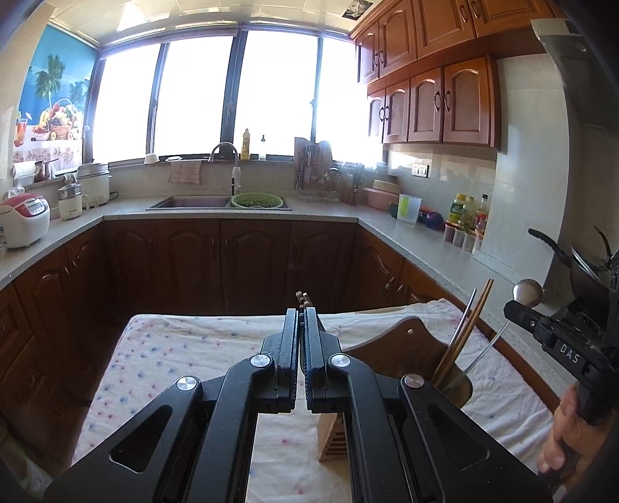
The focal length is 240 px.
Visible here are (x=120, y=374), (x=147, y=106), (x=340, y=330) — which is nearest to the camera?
(x=120, y=374)

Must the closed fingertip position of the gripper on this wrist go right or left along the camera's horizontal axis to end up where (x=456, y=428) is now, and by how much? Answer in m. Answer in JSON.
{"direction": "right", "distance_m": 0.047}

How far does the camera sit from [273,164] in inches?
61.95

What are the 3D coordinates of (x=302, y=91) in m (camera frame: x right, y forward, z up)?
(0.036, 1.581, 1.283)

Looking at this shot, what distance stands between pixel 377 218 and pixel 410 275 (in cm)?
56.1

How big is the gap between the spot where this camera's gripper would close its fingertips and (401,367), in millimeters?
161

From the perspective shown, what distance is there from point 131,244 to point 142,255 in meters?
0.09

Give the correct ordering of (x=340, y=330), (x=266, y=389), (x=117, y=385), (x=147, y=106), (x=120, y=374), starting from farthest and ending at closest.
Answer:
(x=147, y=106) → (x=340, y=330) → (x=120, y=374) → (x=117, y=385) → (x=266, y=389)

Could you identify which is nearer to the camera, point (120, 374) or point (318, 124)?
point (120, 374)

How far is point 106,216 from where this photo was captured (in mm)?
988

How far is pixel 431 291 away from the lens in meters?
0.67

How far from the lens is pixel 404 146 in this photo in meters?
1.55

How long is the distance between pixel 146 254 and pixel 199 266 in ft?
1.04

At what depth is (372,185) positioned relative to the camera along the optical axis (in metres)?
1.69

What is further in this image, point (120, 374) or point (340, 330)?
point (340, 330)

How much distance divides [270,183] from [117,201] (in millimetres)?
1137

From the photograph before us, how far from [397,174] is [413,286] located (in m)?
1.31

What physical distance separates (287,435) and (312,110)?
1.97 m

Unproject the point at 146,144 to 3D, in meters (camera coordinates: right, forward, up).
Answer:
(-1.224, 1.496, 0.882)

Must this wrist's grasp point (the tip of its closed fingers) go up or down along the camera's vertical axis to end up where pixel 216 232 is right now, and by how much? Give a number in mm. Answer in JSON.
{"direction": "up", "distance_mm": 141}

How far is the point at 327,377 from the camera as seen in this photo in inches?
2.99

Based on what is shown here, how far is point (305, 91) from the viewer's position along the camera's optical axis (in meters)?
1.58

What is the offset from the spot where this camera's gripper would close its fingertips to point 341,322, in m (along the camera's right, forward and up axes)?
(0.090, 0.342, -0.107)

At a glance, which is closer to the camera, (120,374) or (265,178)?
(120,374)

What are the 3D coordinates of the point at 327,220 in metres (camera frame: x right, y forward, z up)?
(0.151, 1.219, 0.171)

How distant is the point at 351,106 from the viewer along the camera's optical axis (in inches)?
65.63

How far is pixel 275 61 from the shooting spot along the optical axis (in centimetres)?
144.5
